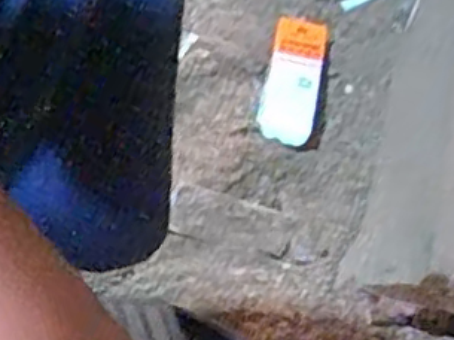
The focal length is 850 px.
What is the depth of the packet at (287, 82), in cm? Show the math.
Edges: (307, 20), (281, 145)
Physical span ≈ 10.6 cm
Span in the image = √((307 - 281)² + (145 - 20)²) = 128 px
Distance = focal length · physical span / span in the image = 850 · 10.6 / 128 = 70.4 cm
